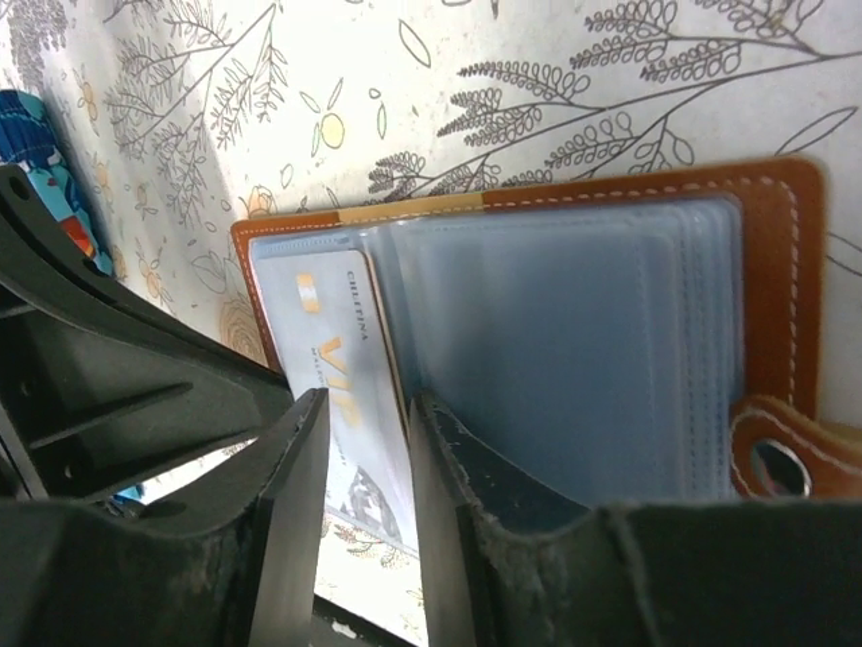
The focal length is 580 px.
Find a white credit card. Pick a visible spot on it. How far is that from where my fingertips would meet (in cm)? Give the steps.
Where the fingertips would meet: pixel (367, 402), depth ≈ 14.9 cm
White credit card: pixel (315, 286), depth ≈ 15.9 cm
Ahead = object depth - fingertip depth = 15.9 - 14.9 = 1.0 cm
Right of the fingertips ≈ -1.4 cm
Down from the fingertips ≈ -3.0 cm
Straight-line distance = √(ahead² + right² + down²) = √(1.0² + (-1.4)² + (-3.0)²) = 3.5 cm
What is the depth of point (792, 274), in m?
0.09
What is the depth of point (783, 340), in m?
0.09
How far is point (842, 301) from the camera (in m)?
0.09
